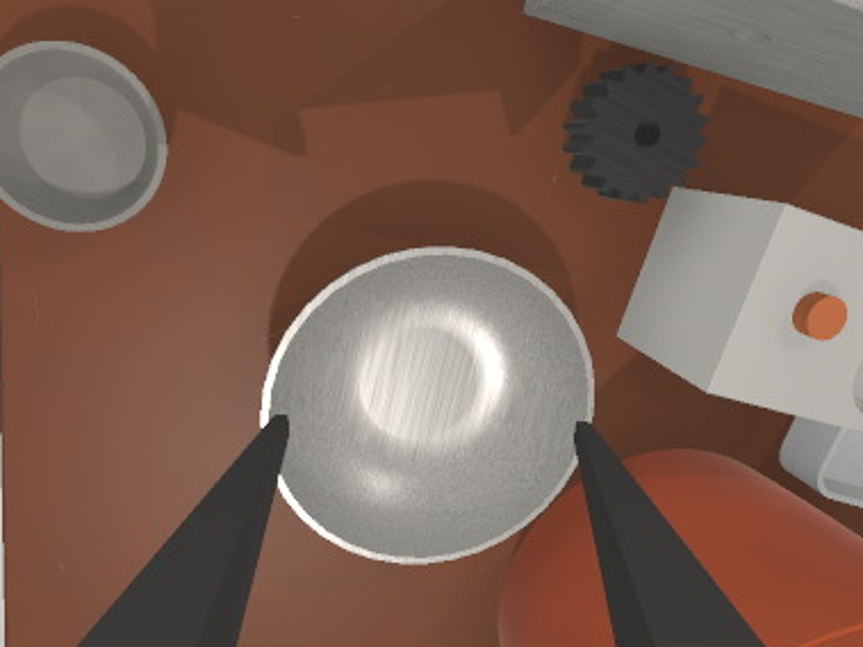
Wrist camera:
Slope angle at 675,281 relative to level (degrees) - 90°
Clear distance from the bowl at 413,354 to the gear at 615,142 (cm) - 5 cm
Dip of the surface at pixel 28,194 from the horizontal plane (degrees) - 67°
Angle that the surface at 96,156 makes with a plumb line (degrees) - 90°
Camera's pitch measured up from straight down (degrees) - 19°
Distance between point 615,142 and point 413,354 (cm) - 13 cm
